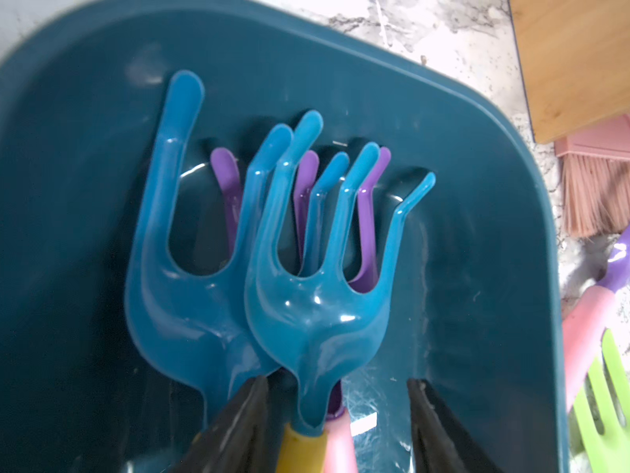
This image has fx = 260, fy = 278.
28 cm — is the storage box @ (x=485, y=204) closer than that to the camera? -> yes
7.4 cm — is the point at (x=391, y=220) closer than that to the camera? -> no
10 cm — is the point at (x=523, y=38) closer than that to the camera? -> no
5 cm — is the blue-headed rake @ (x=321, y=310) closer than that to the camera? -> no
